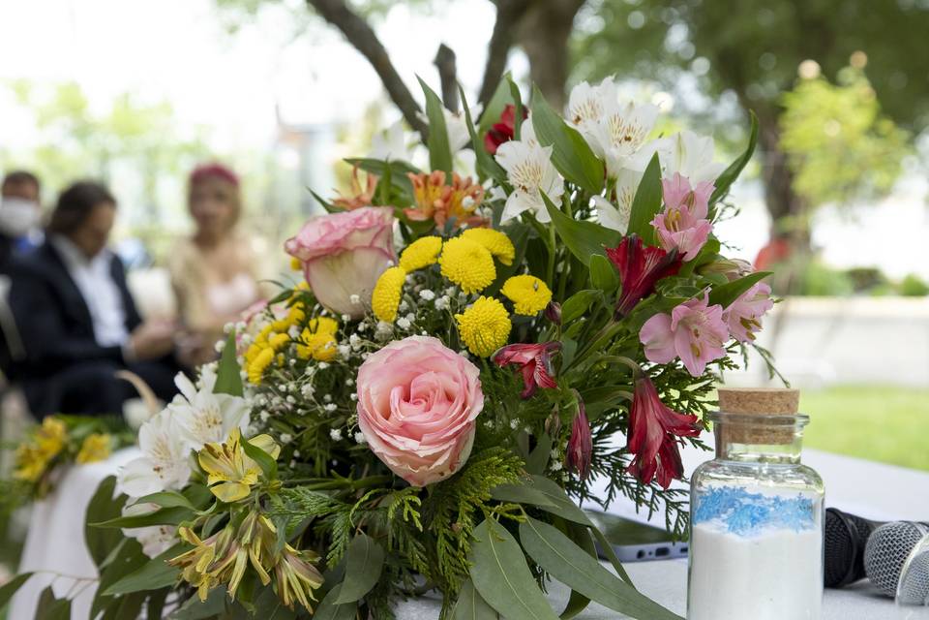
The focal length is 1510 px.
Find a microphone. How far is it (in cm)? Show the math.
Location: (845, 547)
Opposite edges: (840, 587), (849, 513)
Apparent size = √((849 - 840)² + (587 - 513)²) = 75 px
Real size ≈ 4.1 cm
Distance = focal length × real size / apparent size = 1510 × 4.1 / 75 = 82.5 cm
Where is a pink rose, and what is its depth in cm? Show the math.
Location: (419, 408)
Opposite edges: (409, 336), (431, 481)
Apparent size = √((431 - 409)² + (481 - 336)²) = 147 px
Real size ≈ 7.5 cm
Distance = focal length × real size / apparent size = 1510 × 7.5 / 147 = 77.0 cm
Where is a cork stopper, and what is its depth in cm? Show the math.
Location: (758, 408)
Opposite edges: (720, 424), (798, 409)
Apparent size = √((798 - 720)² + (424 - 409)²) = 79 px
Real size ≈ 4.0 cm
Distance = focal length × real size / apparent size = 1510 × 4.0 / 79 = 76.5 cm
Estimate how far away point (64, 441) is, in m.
1.16
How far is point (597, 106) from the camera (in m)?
0.81
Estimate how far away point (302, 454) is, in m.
0.84
